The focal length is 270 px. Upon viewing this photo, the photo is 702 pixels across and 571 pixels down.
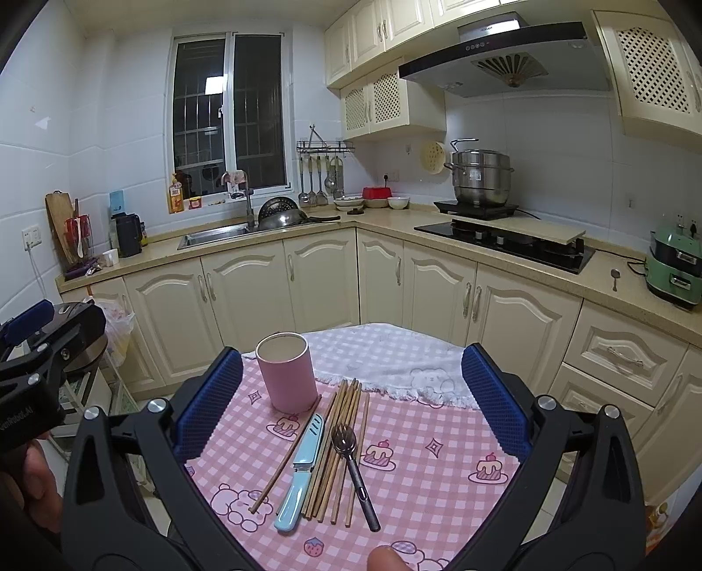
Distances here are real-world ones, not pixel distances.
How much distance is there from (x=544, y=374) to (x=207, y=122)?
229.2cm

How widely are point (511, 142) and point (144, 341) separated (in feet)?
7.17

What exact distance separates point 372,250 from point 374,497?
1.27 metres

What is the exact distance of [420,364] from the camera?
0.48 meters

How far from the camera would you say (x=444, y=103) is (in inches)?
54.75

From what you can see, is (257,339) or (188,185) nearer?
(257,339)

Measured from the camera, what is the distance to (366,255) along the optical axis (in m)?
1.51

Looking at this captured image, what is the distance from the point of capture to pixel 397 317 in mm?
1397

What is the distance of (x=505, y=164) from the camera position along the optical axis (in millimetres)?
972

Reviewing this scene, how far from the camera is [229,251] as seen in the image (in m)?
1.22

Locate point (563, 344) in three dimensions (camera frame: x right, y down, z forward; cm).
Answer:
(64.3, 22.7, 62.3)

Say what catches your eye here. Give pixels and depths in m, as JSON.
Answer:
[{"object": "chopsticks", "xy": [325, 457], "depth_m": 0.297}, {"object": "dark fork", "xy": [351, 466], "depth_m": 0.285}, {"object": "pink cup", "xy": [288, 371], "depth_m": 0.357}, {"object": "blue knife", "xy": [301, 470], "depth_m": 0.274}, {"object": "pink-checked desk", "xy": [439, 492], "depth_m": 0.236}]

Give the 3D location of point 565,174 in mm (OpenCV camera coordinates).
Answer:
(998, -451, 925)

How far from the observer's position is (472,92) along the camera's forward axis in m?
1.15

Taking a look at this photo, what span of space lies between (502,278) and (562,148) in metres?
0.78

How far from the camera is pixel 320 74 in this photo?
168.7 centimetres

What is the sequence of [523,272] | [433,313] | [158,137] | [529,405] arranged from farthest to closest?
[158,137] → [433,313] → [523,272] → [529,405]
